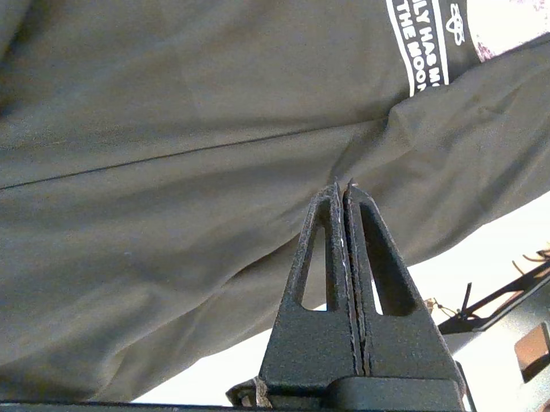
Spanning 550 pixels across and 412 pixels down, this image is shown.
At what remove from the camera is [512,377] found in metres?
0.393

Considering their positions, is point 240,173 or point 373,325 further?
point 240,173

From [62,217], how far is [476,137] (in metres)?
0.240

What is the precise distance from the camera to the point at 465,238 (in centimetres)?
27.6

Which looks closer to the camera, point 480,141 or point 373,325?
point 373,325

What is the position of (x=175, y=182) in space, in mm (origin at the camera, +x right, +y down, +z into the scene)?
(-45, -11, 177)

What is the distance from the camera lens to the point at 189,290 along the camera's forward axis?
0.179 m

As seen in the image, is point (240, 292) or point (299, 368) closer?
point (299, 368)

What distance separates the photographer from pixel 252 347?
0.227m

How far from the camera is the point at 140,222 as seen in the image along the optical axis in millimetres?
173

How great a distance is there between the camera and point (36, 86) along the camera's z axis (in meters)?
0.152

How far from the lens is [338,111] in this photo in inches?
8.07

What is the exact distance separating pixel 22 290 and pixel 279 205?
0.116 meters

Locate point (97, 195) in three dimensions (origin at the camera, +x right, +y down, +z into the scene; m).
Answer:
(-0.075, -0.004, 0.165)

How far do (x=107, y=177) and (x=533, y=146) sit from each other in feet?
0.918

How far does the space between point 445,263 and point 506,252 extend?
3.26 inches

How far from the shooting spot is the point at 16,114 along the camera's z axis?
0.496ft
